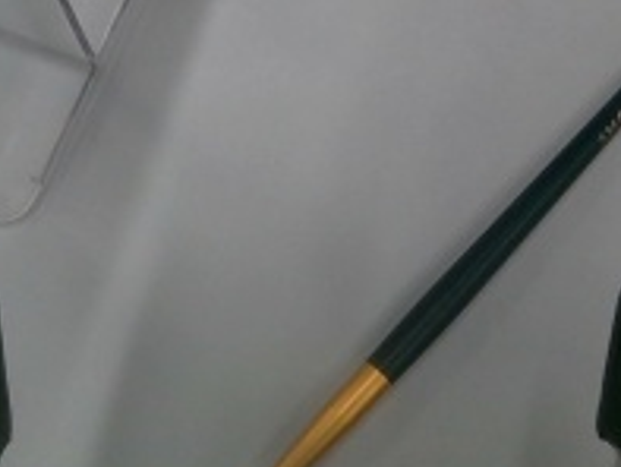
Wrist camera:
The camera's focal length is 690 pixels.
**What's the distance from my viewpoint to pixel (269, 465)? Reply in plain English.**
The z-distance from the camera to pixel (269, 465) is 14.3 cm.

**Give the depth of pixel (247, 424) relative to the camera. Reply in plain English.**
The distance from the camera to pixel (247, 424) is 14.4 cm.

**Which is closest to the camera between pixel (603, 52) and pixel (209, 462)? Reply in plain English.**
Of pixel (603, 52) and pixel (209, 462), nearest the camera position is pixel (209, 462).

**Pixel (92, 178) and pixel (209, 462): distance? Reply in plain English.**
The distance from pixel (92, 178) to pixel (209, 462) is 6.9 cm.

